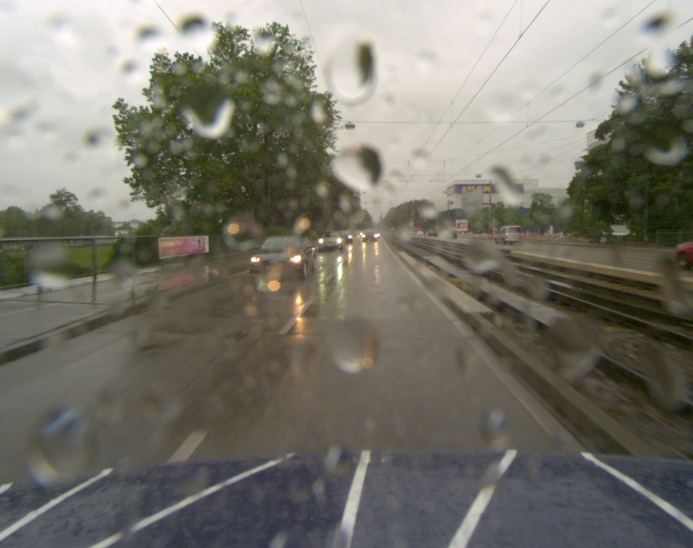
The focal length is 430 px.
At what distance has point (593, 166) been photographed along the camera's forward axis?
37.1m

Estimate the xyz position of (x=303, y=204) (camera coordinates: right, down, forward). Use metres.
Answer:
(-5.84, -9.61, 58.28)

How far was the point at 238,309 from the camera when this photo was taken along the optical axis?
9161mm

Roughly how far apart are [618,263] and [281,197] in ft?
140

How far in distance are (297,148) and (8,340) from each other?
25.2 meters

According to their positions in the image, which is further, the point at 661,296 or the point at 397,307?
the point at 661,296

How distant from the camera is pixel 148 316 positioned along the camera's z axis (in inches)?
353

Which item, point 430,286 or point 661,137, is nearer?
point 430,286

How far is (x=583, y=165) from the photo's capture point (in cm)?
3754

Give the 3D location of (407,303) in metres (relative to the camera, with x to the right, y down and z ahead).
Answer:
(1.26, 0.58, 8.87)

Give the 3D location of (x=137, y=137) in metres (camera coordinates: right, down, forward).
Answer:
(-12.60, -8.33, 26.01)

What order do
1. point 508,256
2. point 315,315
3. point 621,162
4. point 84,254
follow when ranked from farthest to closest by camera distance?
point 621,162 > point 508,256 > point 84,254 > point 315,315

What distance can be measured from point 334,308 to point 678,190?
102ft

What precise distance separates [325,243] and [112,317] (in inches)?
868

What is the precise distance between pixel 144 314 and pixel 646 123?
124 feet

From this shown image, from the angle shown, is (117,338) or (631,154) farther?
(631,154)

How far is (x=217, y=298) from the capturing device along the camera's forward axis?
1076 centimetres

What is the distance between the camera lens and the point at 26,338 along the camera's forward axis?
21.9 feet

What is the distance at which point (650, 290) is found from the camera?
10625 millimetres

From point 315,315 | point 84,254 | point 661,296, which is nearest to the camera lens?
point 315,315

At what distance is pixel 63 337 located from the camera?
6799 millimetres

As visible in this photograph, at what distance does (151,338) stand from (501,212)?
77.9 m

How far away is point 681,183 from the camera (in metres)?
29.1
